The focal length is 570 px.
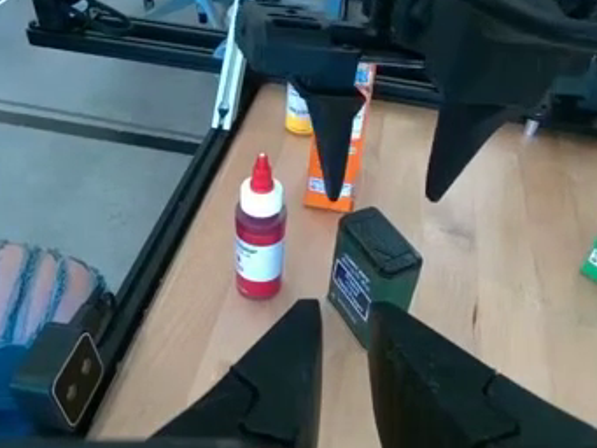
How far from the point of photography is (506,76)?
227mm

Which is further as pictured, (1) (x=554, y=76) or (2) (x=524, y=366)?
(2) (x=524, y=366)

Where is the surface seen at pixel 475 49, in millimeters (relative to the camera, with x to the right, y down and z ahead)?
(69, -68, 224)

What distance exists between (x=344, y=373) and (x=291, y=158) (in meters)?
0.242

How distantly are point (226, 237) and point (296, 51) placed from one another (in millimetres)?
251

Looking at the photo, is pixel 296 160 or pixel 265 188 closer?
pixel 265 188

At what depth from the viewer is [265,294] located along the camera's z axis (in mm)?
421

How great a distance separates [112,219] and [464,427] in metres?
1.699

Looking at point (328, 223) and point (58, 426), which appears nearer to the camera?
point (58, 426)

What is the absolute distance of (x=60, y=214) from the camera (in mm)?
1672

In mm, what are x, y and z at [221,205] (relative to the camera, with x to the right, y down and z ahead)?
(-68, -16, 501)

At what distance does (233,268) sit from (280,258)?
0.185 ft

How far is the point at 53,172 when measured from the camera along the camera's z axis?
1817mm

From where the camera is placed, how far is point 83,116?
205.6 centimetres

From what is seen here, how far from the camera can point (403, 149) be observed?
22.82 inches

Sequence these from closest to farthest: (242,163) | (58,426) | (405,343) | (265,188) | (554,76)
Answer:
(405,343)
(554,76)
(58,426)
(265,188)
(242,163)

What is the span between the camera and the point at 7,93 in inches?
84.51

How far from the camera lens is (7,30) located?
2515mm

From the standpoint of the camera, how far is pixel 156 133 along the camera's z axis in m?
2.006

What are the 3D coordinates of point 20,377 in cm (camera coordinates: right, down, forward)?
(-14.9, 8.2, 30.1)

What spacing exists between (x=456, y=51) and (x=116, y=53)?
54.9 centimetres

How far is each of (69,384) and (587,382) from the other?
1.103 ft

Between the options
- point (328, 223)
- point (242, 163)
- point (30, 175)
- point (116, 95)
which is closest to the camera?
point (328, 223)
